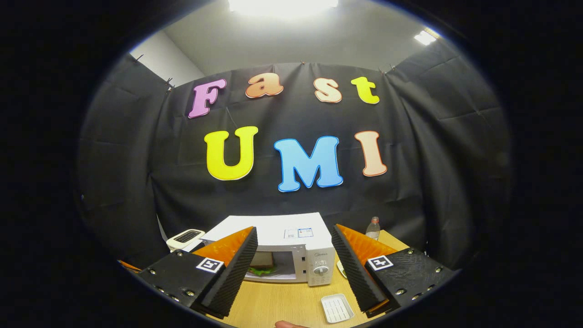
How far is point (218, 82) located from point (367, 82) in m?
1.033

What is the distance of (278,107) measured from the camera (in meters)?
0.738

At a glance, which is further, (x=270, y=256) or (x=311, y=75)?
(x=311, y=75)

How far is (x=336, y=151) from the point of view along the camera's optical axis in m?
0.760

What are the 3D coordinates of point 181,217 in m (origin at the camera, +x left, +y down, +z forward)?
(0.668, 0.349, 0.638)

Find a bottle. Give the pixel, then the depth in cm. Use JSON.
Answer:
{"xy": [372, 228], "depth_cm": 47.7}

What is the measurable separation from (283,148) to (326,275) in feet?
2.140

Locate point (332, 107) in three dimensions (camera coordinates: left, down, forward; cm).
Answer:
(-23.1, -39.2, 76.4)

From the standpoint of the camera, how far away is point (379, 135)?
0.759m

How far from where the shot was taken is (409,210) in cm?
67.7

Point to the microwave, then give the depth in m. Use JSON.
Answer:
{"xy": [291, 246], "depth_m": 0.334}

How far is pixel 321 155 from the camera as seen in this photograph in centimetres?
75.0

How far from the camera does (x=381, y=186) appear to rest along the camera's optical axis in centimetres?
72.6

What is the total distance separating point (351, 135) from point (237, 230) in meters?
0.767

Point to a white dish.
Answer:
(337, 307)

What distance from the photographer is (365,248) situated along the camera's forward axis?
90 mm

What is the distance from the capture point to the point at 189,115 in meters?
0.680

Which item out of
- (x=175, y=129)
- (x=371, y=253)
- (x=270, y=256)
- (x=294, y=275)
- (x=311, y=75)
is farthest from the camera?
(x=311, y=75)

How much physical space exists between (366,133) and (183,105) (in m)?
1.184

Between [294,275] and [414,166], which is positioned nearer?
[294,275]
